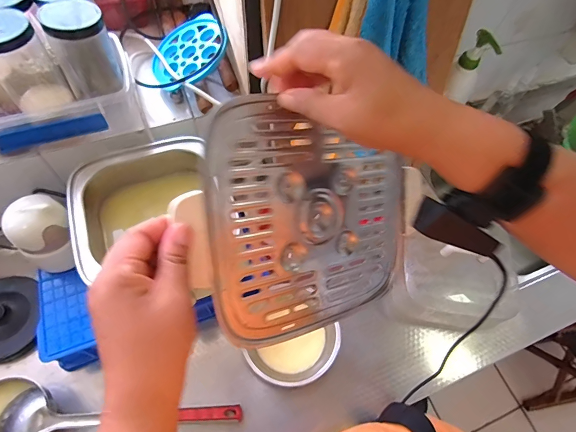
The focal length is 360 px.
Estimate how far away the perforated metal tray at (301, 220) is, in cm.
35.1
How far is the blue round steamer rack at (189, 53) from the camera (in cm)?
62.9
